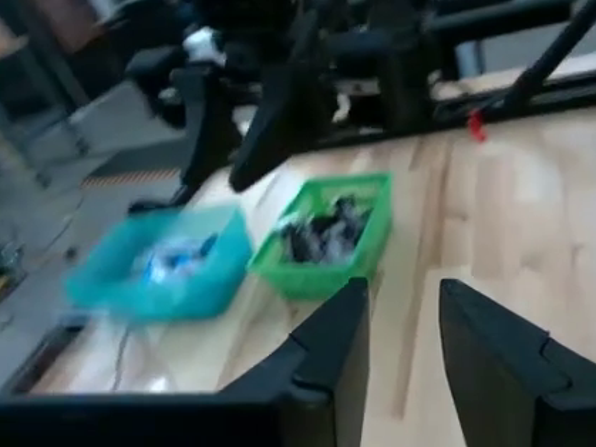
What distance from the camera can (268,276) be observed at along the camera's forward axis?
0.45 m

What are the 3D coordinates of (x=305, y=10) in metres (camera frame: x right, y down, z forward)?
(0.006, -0.142, 0.307)

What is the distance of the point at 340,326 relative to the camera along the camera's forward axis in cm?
7.9

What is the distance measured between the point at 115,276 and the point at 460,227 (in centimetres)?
41.3

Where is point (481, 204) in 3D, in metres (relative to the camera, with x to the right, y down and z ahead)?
(0.201, -0.021, 0.482)

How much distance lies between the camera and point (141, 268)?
60.8 cm

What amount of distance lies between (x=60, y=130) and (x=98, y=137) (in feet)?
2.60

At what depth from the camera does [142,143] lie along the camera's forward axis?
4.16 metres

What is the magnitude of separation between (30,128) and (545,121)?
4.44m

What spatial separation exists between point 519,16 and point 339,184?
1.884ft

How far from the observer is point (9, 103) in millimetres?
4208

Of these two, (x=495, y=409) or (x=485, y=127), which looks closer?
(x=495, y=409)

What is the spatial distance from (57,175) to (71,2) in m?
2.16

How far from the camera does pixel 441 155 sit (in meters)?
0.59

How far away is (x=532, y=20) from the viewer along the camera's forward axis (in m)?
0.80

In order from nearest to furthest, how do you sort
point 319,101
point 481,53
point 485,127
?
point 319,101 < point 485,127 < point 481,53

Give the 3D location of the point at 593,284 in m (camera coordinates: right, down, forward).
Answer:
(0.241, 0.050, 0.345)

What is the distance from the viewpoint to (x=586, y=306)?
1.088ft

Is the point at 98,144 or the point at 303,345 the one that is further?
the point at 98,144

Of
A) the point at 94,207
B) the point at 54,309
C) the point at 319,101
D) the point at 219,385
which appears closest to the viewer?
the point at 319,101

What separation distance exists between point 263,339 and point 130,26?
14.184 ft

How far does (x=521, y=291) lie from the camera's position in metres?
0.37

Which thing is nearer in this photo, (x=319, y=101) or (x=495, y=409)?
(x=495, y=409)
